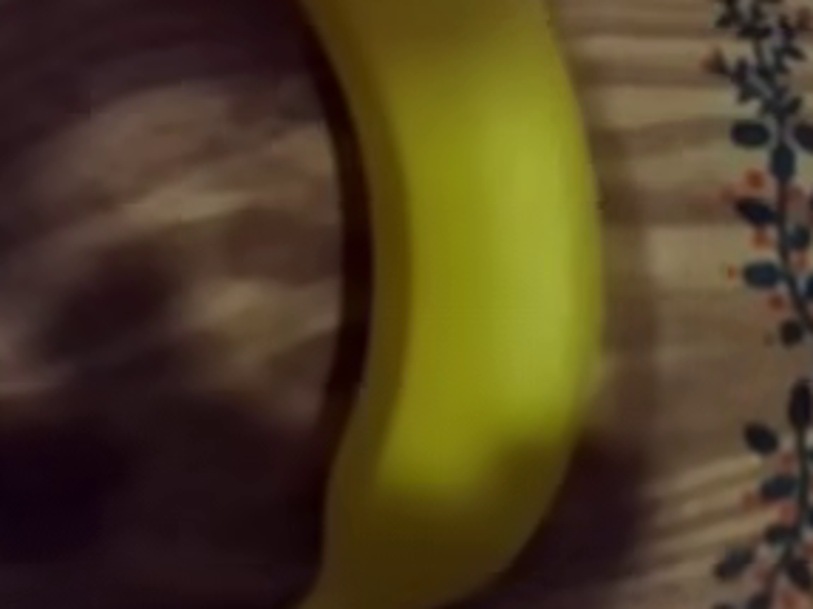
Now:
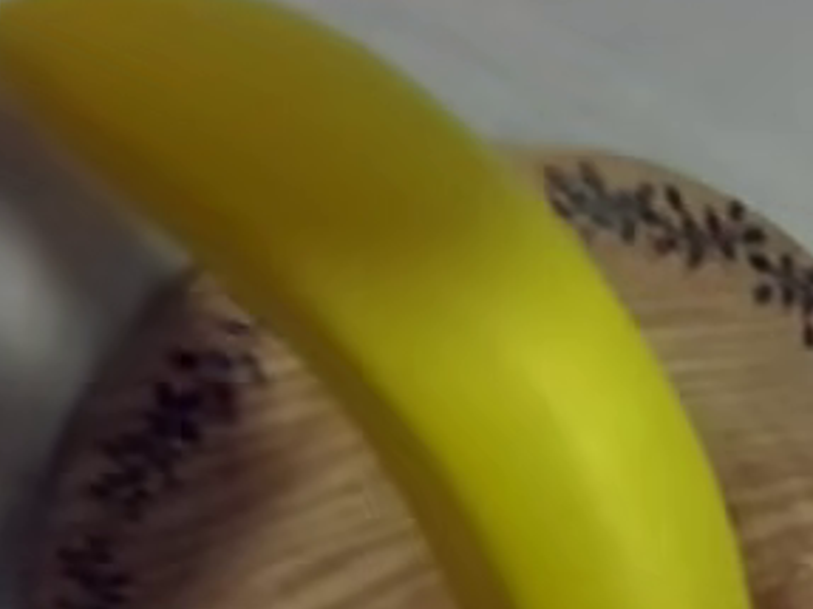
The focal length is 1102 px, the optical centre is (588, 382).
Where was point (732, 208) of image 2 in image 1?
out of view
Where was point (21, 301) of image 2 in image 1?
out of view
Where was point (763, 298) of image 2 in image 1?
out of view
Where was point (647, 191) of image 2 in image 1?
out of view
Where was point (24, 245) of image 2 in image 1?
out of view
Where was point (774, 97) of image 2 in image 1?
out of view
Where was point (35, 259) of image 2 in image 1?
out of view
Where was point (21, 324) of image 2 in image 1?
out of view
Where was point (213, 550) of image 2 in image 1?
out of view
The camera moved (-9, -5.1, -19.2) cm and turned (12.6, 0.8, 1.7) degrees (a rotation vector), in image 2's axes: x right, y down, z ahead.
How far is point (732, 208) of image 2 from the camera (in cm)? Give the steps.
Match in image 1: out of view, so can't triangulate
Depth ≈ 38.2 cm
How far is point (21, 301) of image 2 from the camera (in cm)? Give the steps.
Match in image 1: out of view, so can't triangulate
Depth ≈ 29.2 cm
